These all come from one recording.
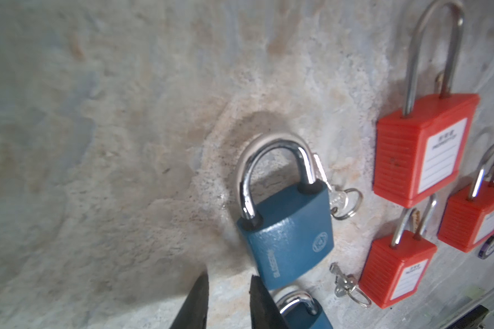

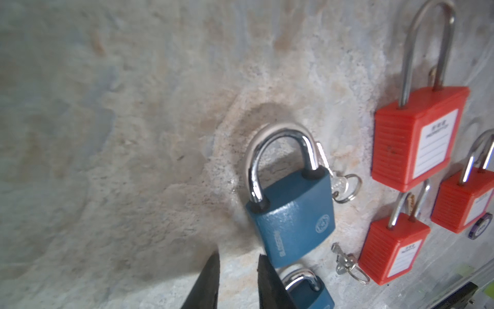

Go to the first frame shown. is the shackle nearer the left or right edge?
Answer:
right
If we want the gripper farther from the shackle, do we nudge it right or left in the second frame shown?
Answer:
left
